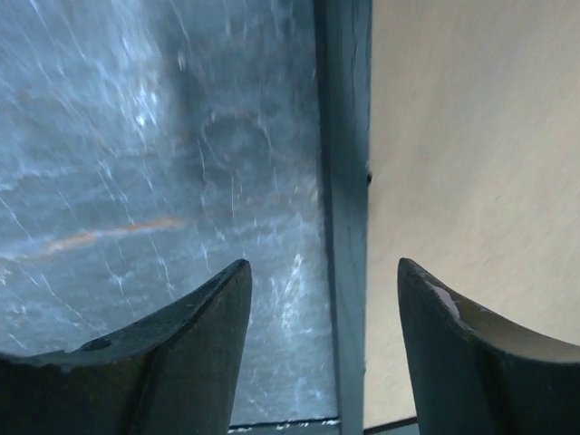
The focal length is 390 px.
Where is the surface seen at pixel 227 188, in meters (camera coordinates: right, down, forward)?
(-0.024, -0.011, 0.157)

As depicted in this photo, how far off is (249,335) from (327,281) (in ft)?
0.175

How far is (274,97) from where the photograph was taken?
0.452 ft

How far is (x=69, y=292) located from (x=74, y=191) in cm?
5.2

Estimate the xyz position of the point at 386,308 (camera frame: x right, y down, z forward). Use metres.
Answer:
(0.050, 0.047, 0.199)

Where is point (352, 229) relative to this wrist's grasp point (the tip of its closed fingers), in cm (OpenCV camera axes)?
(1.5, -1.4, 1.9)

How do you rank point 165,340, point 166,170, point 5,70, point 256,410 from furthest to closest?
point 256,410 → point 166,170 → point 5,70 → point 165,340

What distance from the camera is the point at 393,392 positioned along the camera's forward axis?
0.816 feet

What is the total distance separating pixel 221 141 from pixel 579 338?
265mm

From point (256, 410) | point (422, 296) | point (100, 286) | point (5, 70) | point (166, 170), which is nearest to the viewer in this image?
point (422, 296)

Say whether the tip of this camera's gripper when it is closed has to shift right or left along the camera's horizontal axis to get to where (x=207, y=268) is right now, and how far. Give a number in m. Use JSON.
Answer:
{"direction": "left", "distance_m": 0.049}

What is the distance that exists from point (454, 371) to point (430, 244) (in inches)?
4.11

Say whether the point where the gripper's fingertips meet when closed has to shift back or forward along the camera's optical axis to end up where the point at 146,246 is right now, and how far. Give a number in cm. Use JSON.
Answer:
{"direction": "forward", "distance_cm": 2.0}

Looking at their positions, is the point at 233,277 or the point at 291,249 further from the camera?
the point at 291,249

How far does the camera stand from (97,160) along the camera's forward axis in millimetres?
144

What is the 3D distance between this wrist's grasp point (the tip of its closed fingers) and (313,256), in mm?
35

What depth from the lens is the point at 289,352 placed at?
0.225m

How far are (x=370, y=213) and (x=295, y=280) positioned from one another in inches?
2.08

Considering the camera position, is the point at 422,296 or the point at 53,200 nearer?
the point at 422,296

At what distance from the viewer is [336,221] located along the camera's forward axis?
16.5 cm

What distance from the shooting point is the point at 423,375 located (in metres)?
0.103

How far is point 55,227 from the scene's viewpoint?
157mm

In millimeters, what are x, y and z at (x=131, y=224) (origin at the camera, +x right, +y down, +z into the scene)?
(-62, 3, 161)

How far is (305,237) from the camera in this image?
0.176m

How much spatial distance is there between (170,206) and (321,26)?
86 mm

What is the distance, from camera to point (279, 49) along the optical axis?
12.8 cm

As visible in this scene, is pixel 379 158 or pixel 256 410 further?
pixel 256 410
